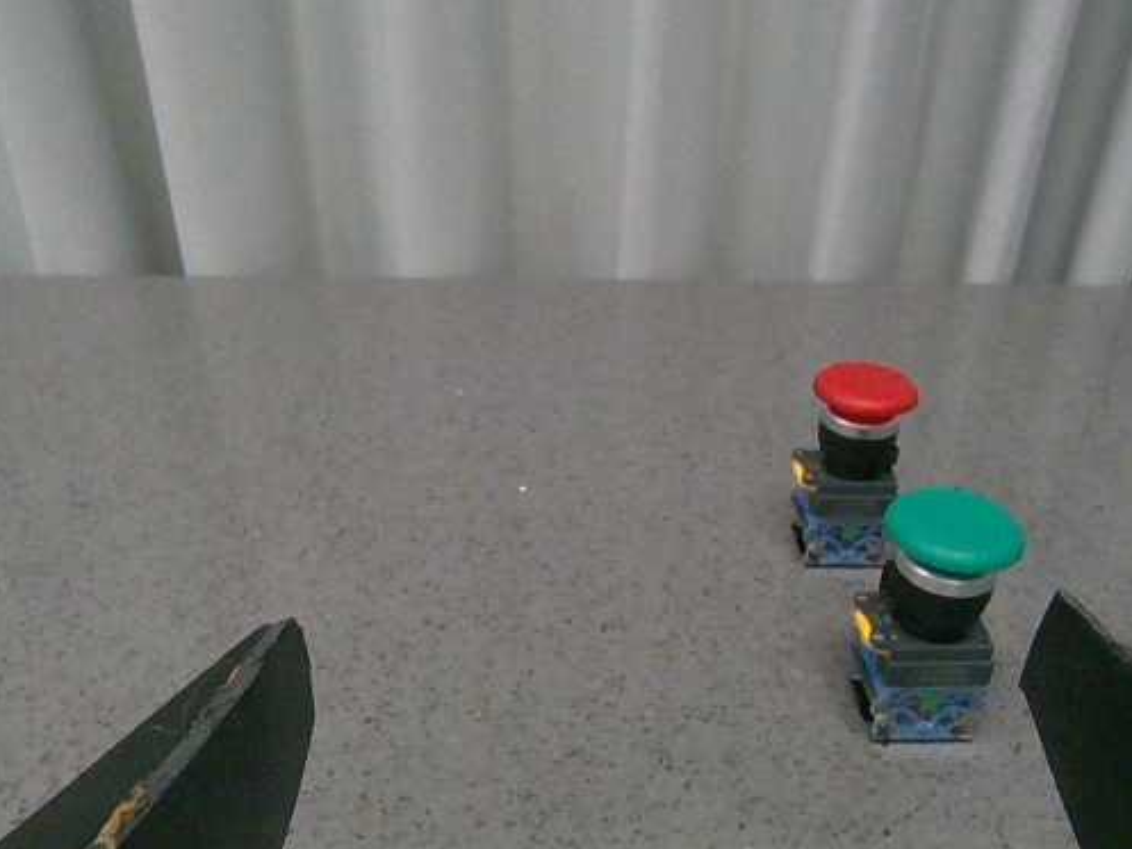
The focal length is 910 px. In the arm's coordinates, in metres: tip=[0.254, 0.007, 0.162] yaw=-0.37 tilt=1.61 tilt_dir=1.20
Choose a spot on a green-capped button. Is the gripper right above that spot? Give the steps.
Green-capped button: at (960, 533)
Spot straight below the gripper: below the image
Error right in the image ≈ 0.104 m
Error up in the image ≈ 0.136 m
Image right, in the arm's axes = (cos(yaw), sin(yaw)) = (cos(-0.37), sin(-0.37)) = (0.932, -0.362)
Image up, in the arm's axes = (-sin(yaw), cos(yaw)) = (0.362, 0.932)
Move = error right × image right + error up × image up = 0.104 × (0.932, -0.362) + 0.136 × (0.362, 0.932) = (0.146, 0.089) m
Goal = tip + move = (0.254, 0.007) + (0.146, 0.089) = (0.400, 0.096) m
Length of the move = √(0.146² + 0.089²) = 0.171 m
Lined up (within 0.02 m)? 0.171 ≥ 0.02, so no
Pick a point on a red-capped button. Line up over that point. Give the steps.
Red-capped button: at (862, 392)
Spot straight below the gripper: below the image
Error right in the image ≈ 0.102 m
Error up in the image ≈ 0.226 m
Image right, in the arm's axes = (cos(yaw), sin(yaw)) = (cos(-0.37), sin(-0.37)) = (0.932, -0.362)
Image up, in the arm's axes = (-sin(yaw), cos(yaw)) = (0.362, 0.932)
Move = error right × image right + error up × image up = 0.102 × (0.932, -0.362) + 0.226 × (0.362, 0.932) = (0.177, 0.174) m
Goal = tip + move = (0.254, 0.007) + (0.177, 0.174) = (0.431, 0.181) m
Length of the move = √(0.177² + 0.174²) = 0.248 m
Lined up already (within 0.02 m)? 0.248 ≥ 0.02, so no
